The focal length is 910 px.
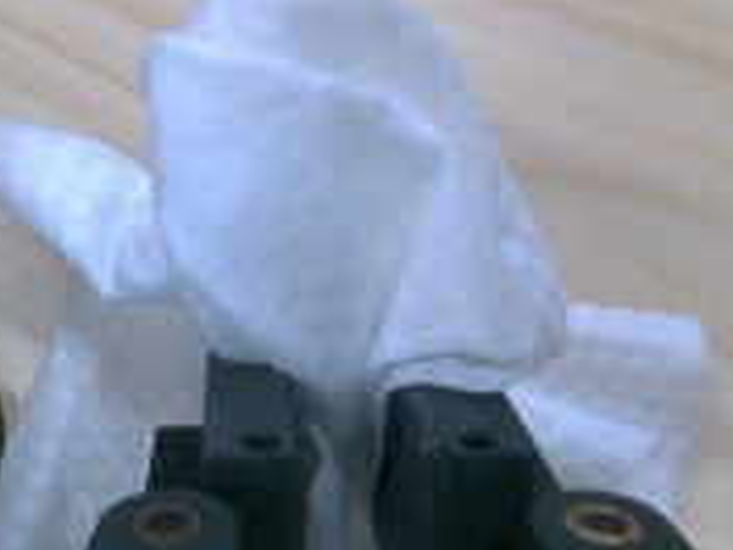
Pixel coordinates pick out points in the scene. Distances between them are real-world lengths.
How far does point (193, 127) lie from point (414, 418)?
29 mm

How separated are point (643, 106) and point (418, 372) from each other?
0.308 feet

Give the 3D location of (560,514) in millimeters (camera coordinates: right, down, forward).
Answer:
(13, 16, 63)

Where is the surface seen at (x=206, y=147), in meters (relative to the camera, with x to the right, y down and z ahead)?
(-0.013, -0.010, 0.073)

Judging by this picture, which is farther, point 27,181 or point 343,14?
point 27,181

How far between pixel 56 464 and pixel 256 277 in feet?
0.184

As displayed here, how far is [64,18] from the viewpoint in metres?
0.176

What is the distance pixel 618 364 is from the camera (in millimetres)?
118

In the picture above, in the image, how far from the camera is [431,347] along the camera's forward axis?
0.240 feet

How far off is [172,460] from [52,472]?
5.2 cm

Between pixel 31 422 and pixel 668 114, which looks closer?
pixel 31 422

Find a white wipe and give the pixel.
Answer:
(347, 222)

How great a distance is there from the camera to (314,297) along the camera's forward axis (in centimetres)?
7.3

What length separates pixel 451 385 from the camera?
73 millimetres

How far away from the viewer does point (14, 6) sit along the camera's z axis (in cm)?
17.9

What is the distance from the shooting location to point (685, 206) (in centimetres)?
14.2

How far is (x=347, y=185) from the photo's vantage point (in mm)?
73

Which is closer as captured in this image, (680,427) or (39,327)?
(680,427)
